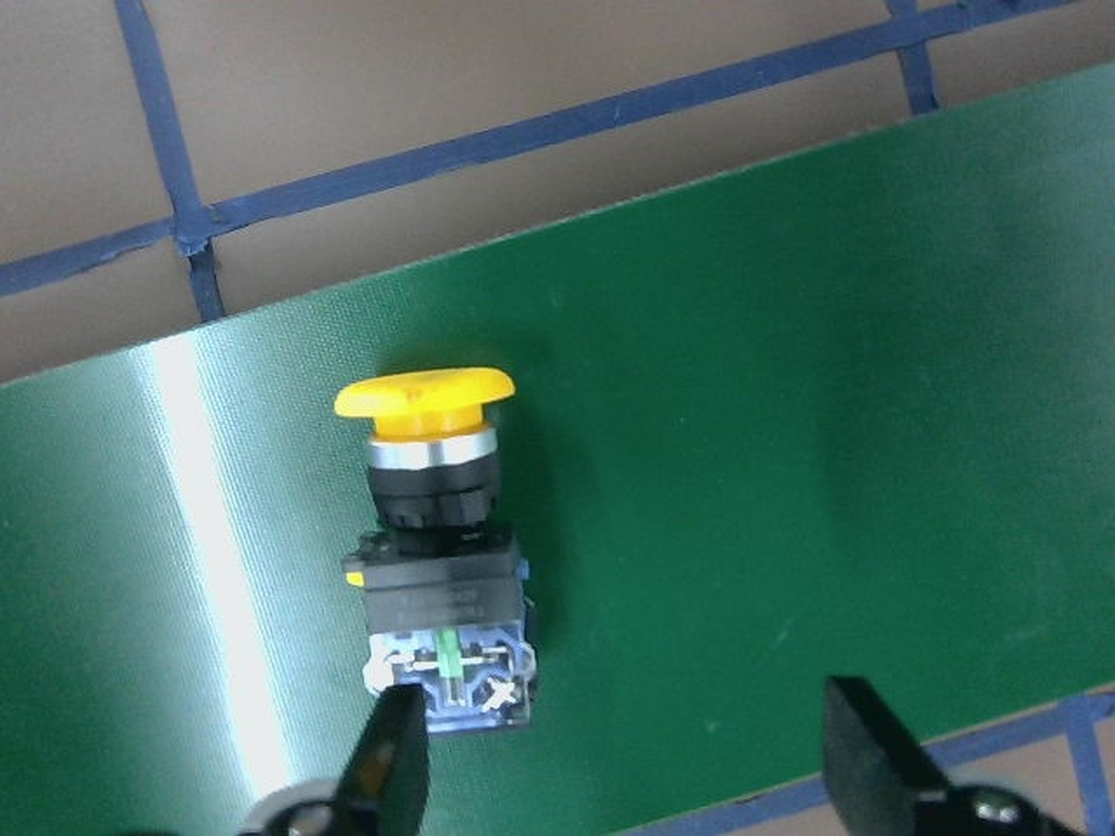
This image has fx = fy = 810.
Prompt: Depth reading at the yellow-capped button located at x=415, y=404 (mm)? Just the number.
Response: 178

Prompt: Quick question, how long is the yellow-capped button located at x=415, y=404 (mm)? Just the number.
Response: 37

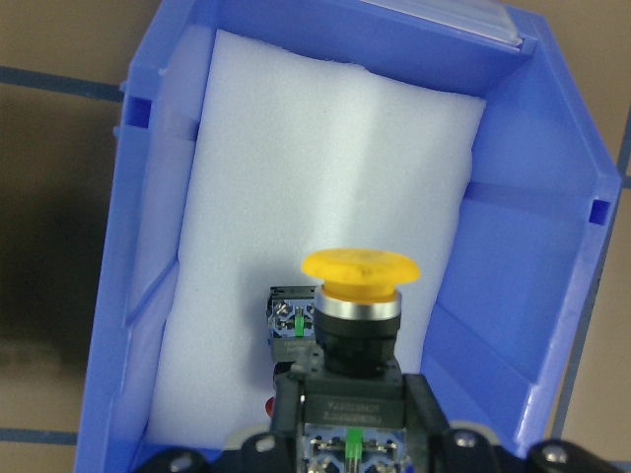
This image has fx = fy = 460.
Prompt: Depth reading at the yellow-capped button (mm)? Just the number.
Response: 152

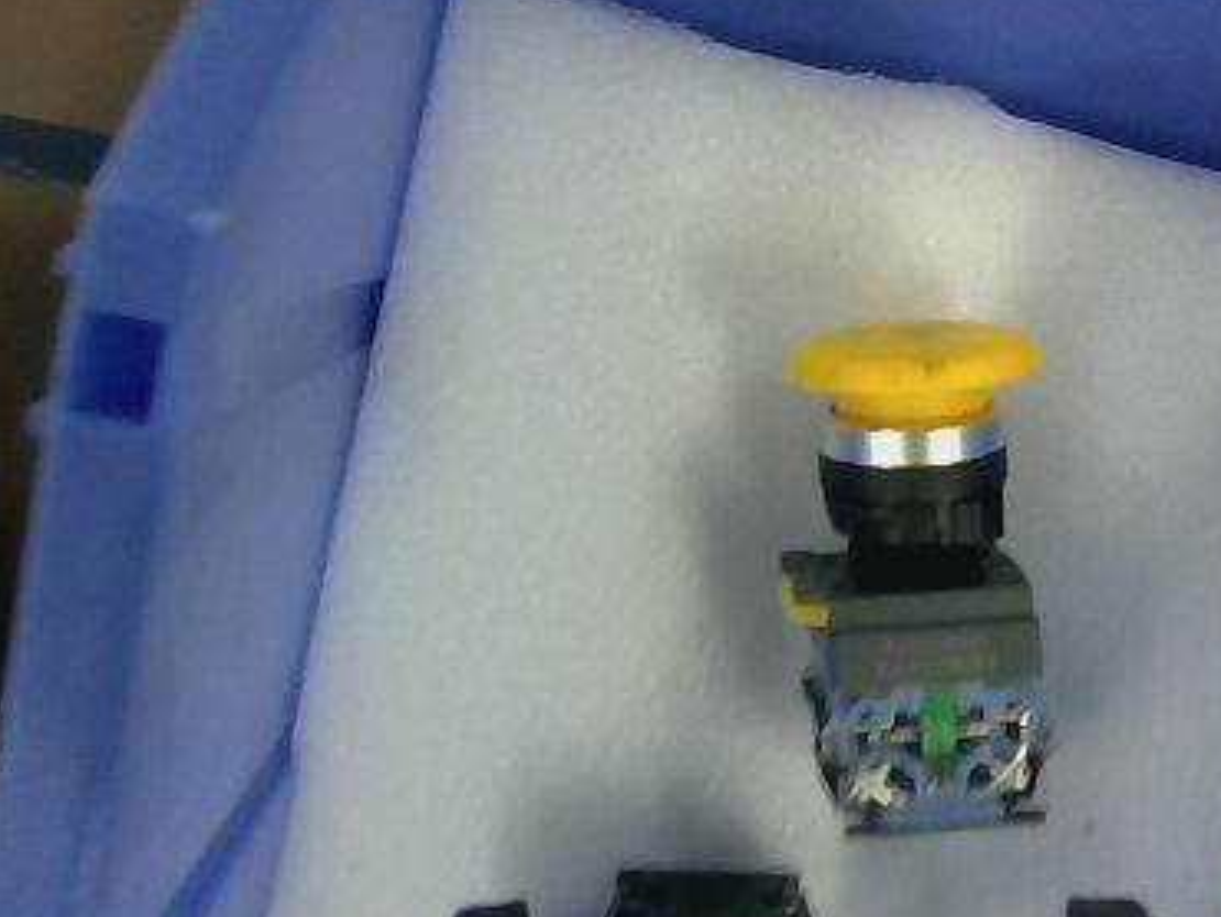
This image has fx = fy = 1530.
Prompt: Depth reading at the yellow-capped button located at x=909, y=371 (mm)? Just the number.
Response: 233

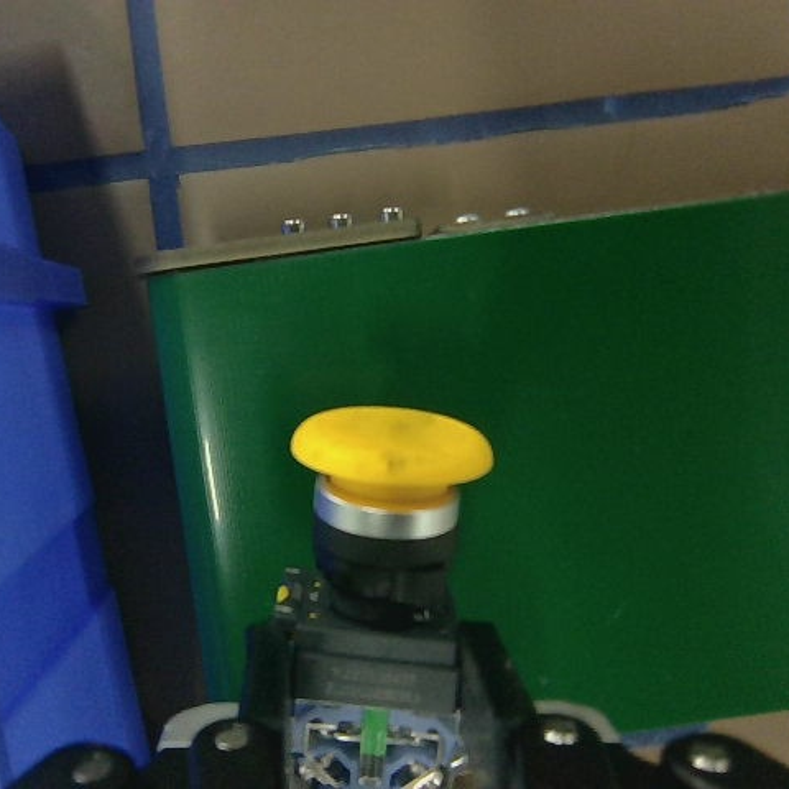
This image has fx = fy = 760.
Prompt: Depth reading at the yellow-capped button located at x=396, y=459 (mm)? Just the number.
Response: 152

